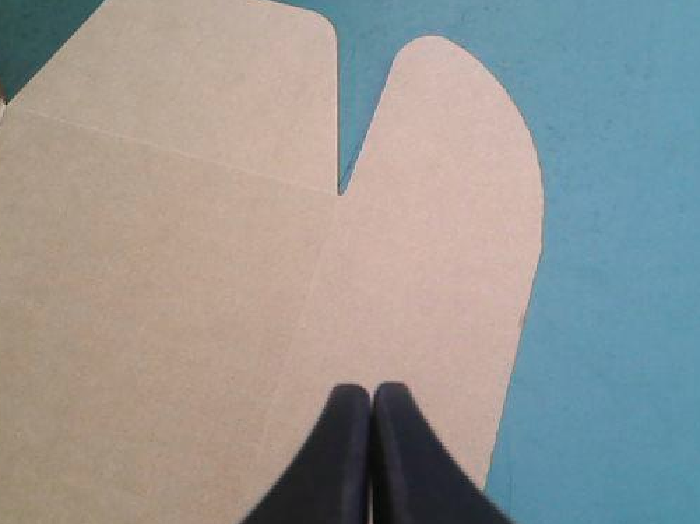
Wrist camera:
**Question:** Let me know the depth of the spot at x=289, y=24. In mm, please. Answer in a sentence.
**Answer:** The spot at x=289, y=24 sits 370mm from the camera.

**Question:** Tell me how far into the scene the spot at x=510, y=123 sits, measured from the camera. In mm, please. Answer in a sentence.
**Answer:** Seen from the camera, the spot at x=510, y=123 lies at a depth of 351mm.

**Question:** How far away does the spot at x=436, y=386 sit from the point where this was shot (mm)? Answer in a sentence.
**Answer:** From where the picture was taken, the spot at x=436, y=386 is about 318mm away.

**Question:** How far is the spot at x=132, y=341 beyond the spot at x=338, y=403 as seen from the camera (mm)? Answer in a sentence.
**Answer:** The range offset of the spot at x=132, y=341 beyond the spot at x=338, y=403 is 218mm.

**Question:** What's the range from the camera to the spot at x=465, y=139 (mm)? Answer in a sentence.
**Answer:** The spot at x=465, y=139 appears at a camera distance of 349mm.

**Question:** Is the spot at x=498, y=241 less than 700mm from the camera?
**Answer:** yep

